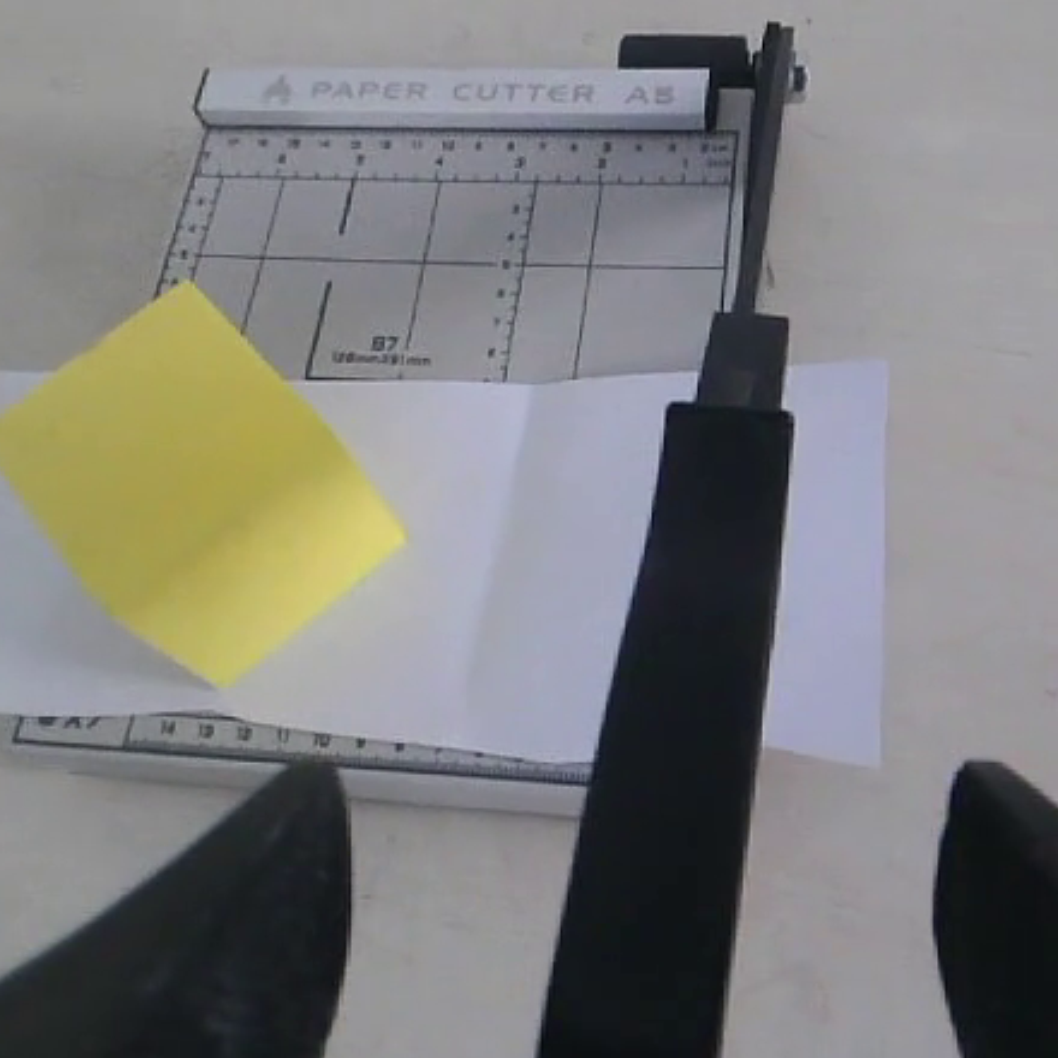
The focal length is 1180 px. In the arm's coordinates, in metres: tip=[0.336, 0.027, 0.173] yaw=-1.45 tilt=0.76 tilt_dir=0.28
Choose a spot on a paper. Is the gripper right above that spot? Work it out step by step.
Paper: at (195, 494)
Where the gripper would land: (650, 853)
Gap right in the image ≈ -0.111 m
Gap up in the image ≈ 0.089 m
Image right, in the arm's axes = (cos(yaw), sin(yaw)) = (cos(-1.45), sin(-1.45)) = (0.121, -0.993)
Image up, in the arm's axes = (-sin(yaw), cos(yaw)) = (0.993, 0.121)
Move = gap right * image right + gap up * image up = -0.111 * (0.121, -0.993) + 0.089 * (0.993, 0.121) = (0.075, 0.121) m
New position = tip + move = (0.336, 0.027) + (0.075, 0.121) = (0.411, 0.148) m
Length of the move = sqrt(0.075^2 + 0.121^2) = 0.142 m
Lined up (within 0.02 m)? 0.142 >= 0.02, so no
